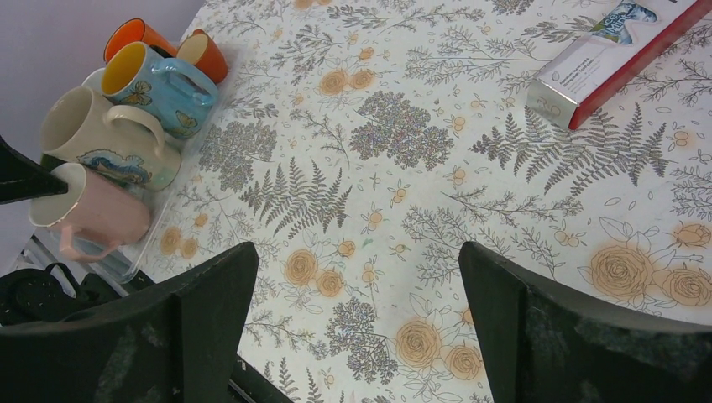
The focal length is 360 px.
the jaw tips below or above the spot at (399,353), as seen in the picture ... Above.
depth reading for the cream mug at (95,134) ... 41.5 cm.
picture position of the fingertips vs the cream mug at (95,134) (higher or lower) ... Lower.
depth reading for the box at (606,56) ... 29.5 cm.
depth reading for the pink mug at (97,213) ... 43.2 cm.
